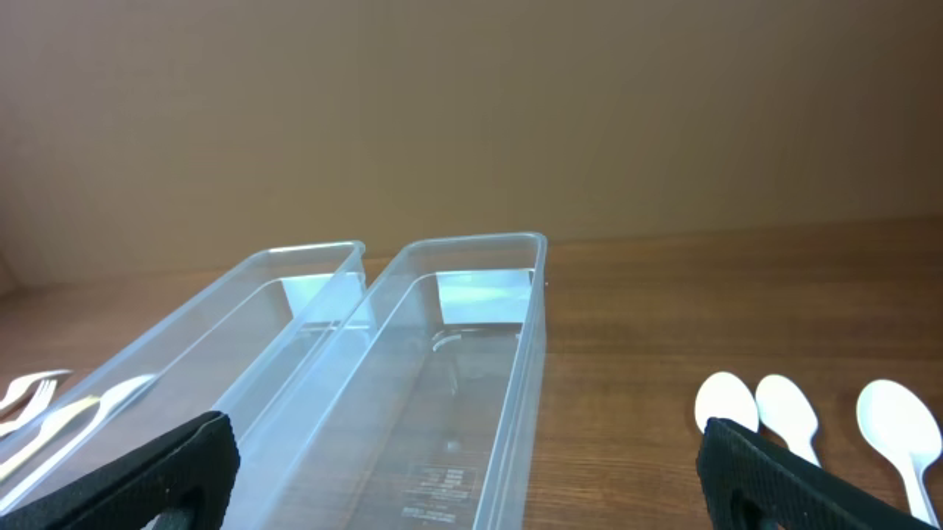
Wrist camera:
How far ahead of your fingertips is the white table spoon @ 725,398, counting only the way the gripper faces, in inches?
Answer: Roughly 7.4 inches.
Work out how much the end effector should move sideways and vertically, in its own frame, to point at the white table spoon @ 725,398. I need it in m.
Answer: Right: 0.176 metres, down: 0.148 metres.
